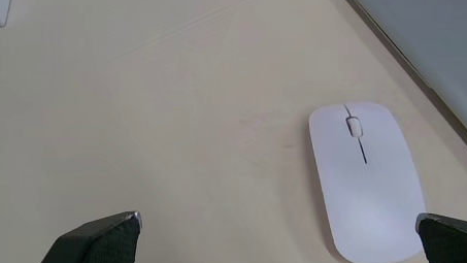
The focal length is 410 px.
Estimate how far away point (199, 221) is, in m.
0.241
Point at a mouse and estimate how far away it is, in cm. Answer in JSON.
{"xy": [366, 168], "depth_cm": 23.0}
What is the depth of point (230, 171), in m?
0.255
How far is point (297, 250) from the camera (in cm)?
22.4
